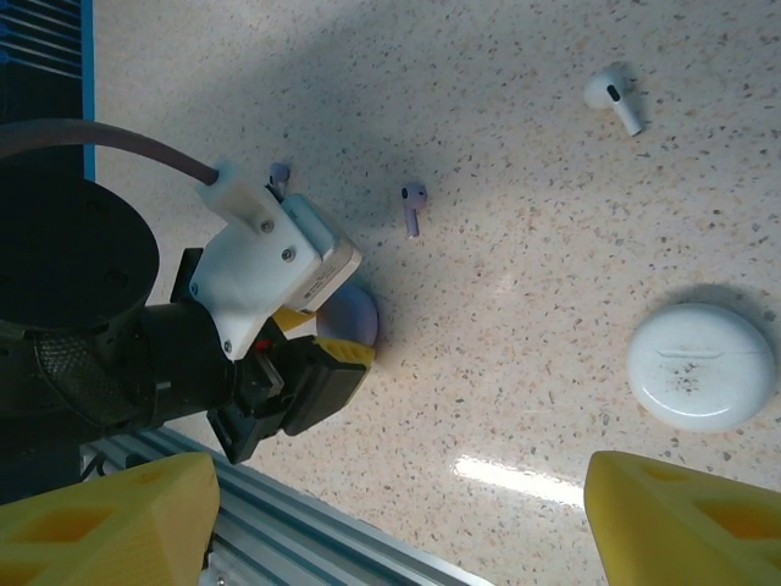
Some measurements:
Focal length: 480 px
[request] If this photo were flipped horizontally, which side would the white earbud at (605, 90) be on, left or right?
[reply] Left
[request] Suppose the white earbud at (605, 90) is pushed on its left side, camera view. Does it slide toward the purple earbud at (413, 194)?
[reply] No
